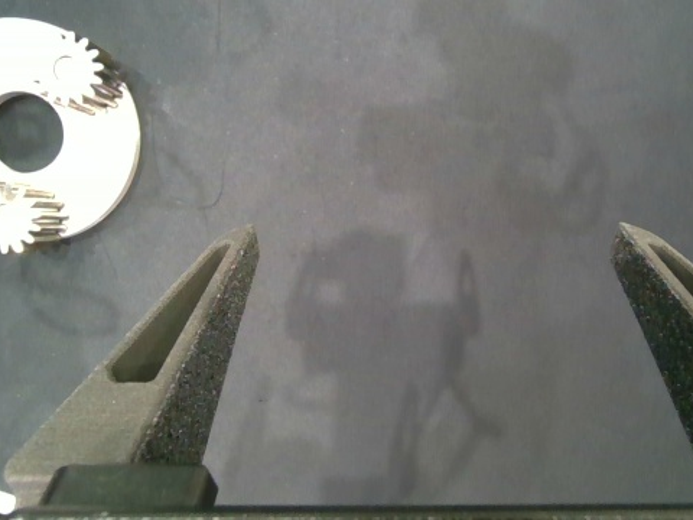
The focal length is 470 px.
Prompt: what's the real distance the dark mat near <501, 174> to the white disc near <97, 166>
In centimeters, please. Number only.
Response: 26.5

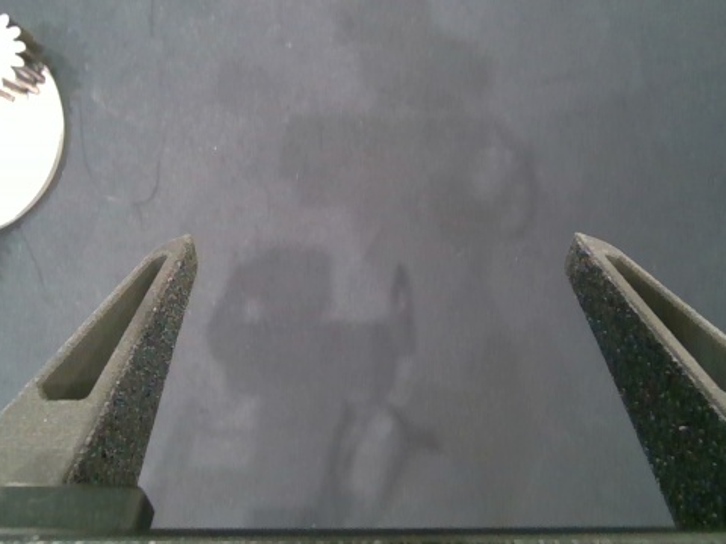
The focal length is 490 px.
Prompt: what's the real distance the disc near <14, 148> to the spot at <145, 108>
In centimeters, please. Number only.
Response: 7.9

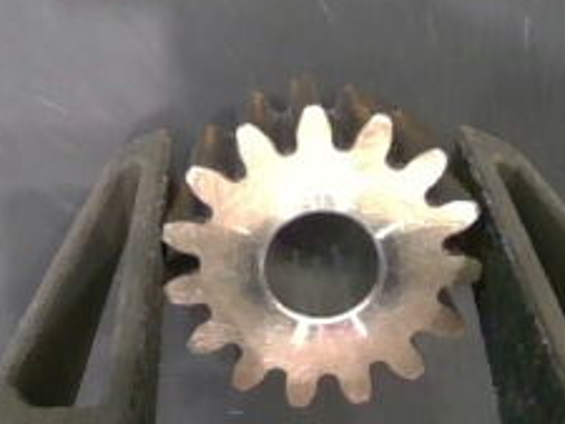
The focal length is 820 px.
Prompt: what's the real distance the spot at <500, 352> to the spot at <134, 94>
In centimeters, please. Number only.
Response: 7.2

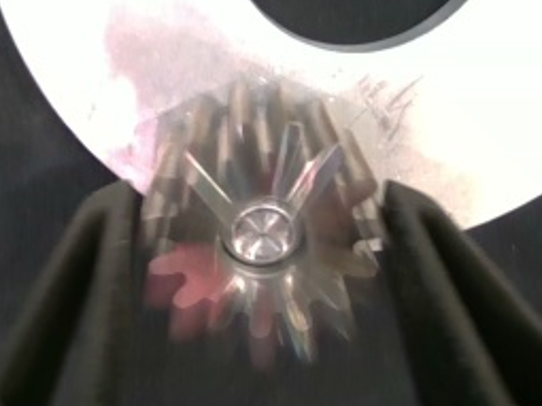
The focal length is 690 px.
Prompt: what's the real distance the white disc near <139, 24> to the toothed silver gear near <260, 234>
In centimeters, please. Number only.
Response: 4.8

